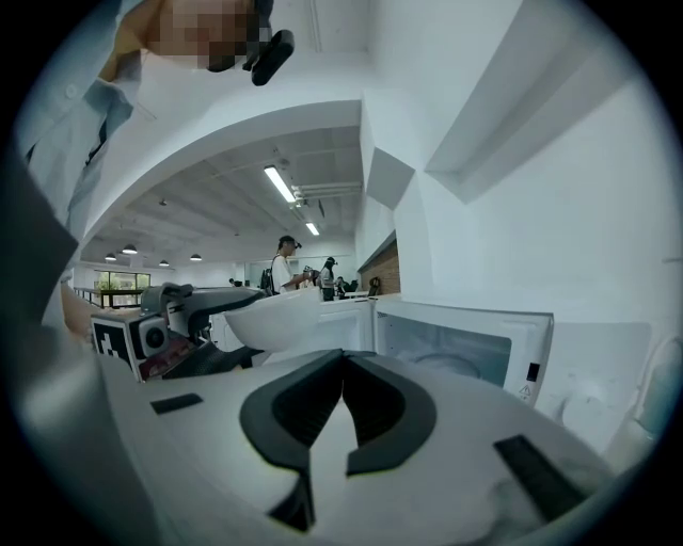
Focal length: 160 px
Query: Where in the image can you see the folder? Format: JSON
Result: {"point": null}
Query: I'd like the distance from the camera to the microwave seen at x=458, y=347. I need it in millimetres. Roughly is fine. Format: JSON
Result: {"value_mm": 403}
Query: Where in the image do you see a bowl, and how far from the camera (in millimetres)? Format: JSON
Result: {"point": [271, 317], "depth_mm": 111}
